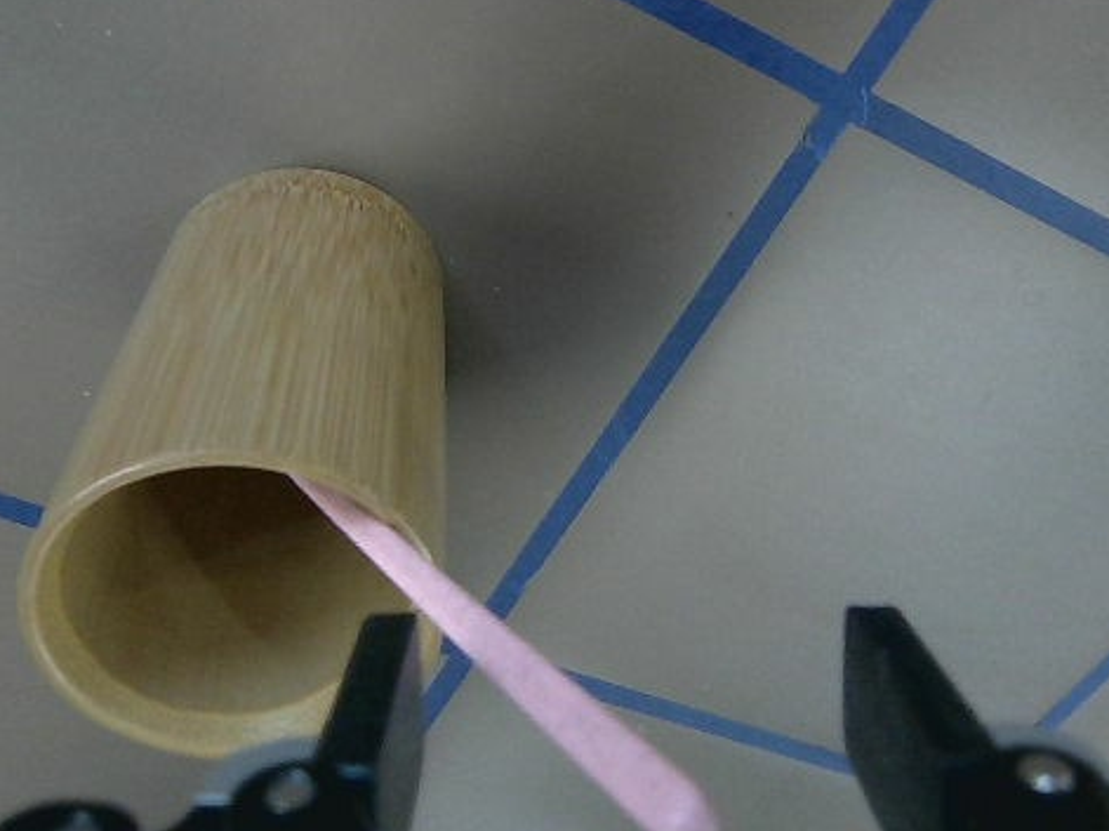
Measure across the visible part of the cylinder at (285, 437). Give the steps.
Real span ≈ 14.7 cm
Opposite edges: (140, 741), (397, 204)
Span in the image = sqrt((397 - 140)^2 + (741 - 204)^2) = 595 px
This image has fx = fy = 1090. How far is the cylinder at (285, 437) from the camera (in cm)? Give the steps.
Depth = focal length * real span / span in the image = 1090 * 14.7 / 595 = 26.9 cm
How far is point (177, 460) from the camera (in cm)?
19.5
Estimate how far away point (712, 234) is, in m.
0.324
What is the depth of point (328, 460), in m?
0.202
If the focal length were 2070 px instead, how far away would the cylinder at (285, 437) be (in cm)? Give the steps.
Depth = focal length * real span / span in the image = 2070 * 14.7 / 595 = 51.1 cm
